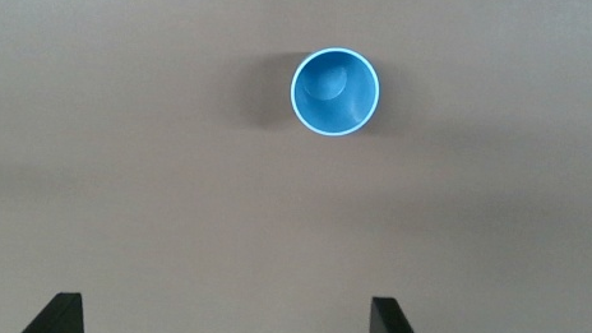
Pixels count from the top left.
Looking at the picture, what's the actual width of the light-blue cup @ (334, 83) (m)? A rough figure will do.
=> Around 0.09m, I'd say.
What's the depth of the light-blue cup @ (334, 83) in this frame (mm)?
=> Its depth is about 538mm.
